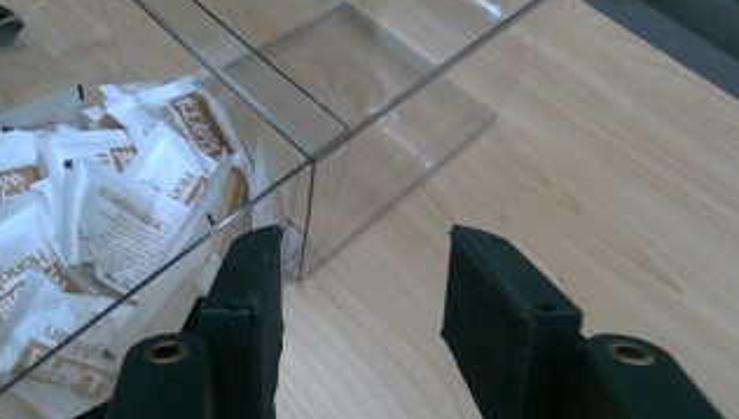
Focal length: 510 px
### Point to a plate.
Not visible.

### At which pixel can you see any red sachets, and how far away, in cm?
No red sachets in this image.

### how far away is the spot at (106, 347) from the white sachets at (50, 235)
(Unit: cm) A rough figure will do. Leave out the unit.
5

